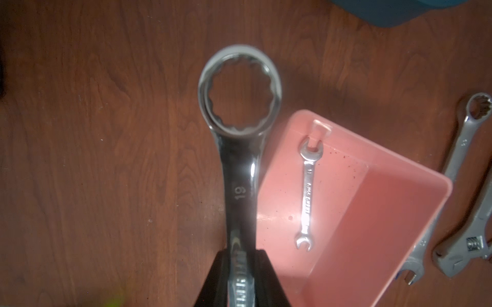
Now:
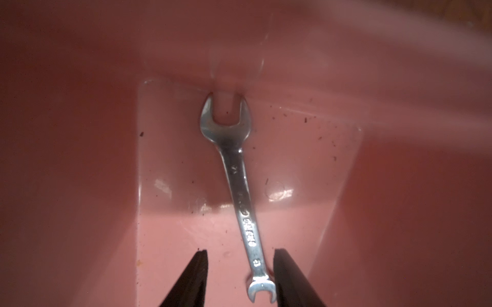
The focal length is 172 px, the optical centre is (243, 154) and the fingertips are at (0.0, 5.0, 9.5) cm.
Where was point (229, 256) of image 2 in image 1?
[291, 219]
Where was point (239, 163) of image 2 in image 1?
[312, 169]
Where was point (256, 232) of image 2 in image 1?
[307, 206]
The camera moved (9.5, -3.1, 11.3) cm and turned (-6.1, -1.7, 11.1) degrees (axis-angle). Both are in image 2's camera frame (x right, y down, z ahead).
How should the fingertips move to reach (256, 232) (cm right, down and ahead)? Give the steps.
Same point in image 1: (307, 206)
Lens distortion: small
With the camera's turn undone = (307, 206) rotated by (6.1, 1.7, -11.1) degrees = (318, 174)
Parallax in x = 318 - 256 = 62 px
Pixels from centre = 318 - 243 = 75 px
Depth = (focal length * move right - pixels from centre * move ahead) / parallax = (172 * 9.5 - 75 * 11.3) / 62 = (1634 - 847.5) / 62 = 786.5 / 62 = 12.7 cm
Right of the camera ~ 1.0 cm
Down from the camera ~ 5.3 cm
Offset = (right, down, depth) - fingertips = (1.0, 5.3, 12.7) - (0.0, 5.0, 9.5) = (1.0, 0.3, 3.2) cm
Would the fingertips close on that exact spot? no
